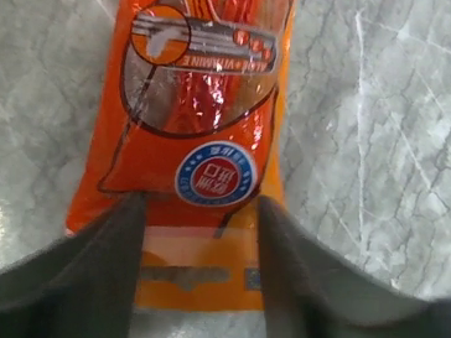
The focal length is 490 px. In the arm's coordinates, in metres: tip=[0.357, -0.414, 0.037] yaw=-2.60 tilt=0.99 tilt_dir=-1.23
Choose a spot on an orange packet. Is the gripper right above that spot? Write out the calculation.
Orange packet: at (202, 59)
Going straight down, the gripper lands at: (199, 205)
Error right in the picture ≈ -0.004 m
Error up in the picture ≈ 0.041 m
Picture right, in the arm's axes = (cos(yaw), sin(yaw)) = (cos(-2.60), sin(-2.60)) = (-0.857, -0.516)
Picture up, in the arm's axes = (-sin(yaw), cos(yaw)) = (0.516, -0.857)
Move = error right * picture right + error up * picture up = -0.004 * (-0.857, -0.516) + 0.041 * (0.516, -0.857) = (0.025, -0.033) m
Target = tip + move = (0.357, -0.414) + (0.025, -0.033) = (0.382, -0.447) m
Distance to move = sqrt(0.025^2 + (-0.033)^2) = 0.041 m
Lined up (within 0.02 m)? 0.041 >= 0.02, so no
